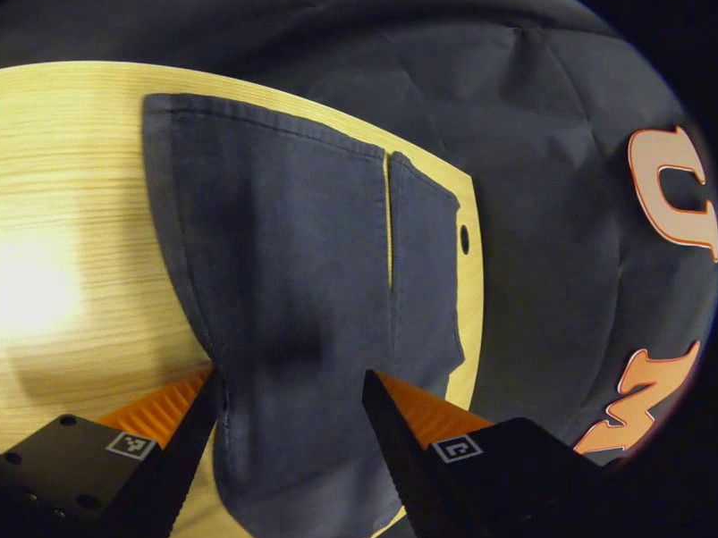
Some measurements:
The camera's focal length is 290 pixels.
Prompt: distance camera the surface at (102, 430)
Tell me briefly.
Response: Around 51 mm.

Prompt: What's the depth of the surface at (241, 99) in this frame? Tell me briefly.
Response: The camera is 152 mm from the surface at (241, 99).

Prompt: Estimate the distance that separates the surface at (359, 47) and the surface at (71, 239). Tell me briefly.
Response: Approximately 701 mm.

